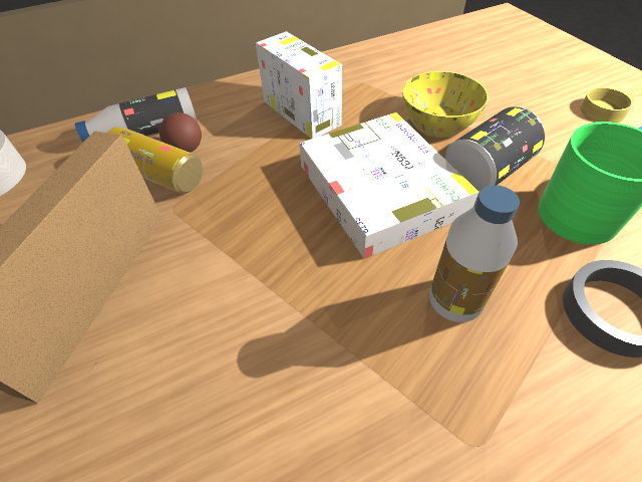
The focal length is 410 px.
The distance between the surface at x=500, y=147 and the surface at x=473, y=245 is 201mm.
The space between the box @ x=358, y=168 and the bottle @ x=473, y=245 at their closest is 60mm.
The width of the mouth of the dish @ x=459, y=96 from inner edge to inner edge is 115mm.
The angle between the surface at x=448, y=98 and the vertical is 32°.
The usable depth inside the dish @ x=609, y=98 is 21mm.
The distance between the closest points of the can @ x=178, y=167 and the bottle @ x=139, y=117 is 13mm.
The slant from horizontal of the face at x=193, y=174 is 90°.
